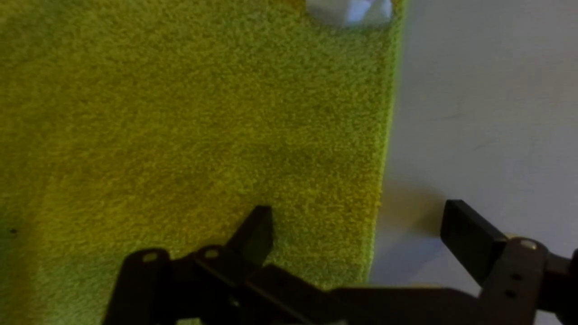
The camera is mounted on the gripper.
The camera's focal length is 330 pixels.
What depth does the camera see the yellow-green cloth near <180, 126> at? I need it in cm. That's 14.1 centimeters.
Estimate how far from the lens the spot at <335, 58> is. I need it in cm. About 14.1 centimeters.
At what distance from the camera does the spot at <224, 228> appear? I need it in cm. Around 15.0 centimeters.
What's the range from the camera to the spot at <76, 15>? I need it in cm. It's about 13.0 centimeters away.
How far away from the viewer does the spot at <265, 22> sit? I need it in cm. 13.6 centimeters, roughly.
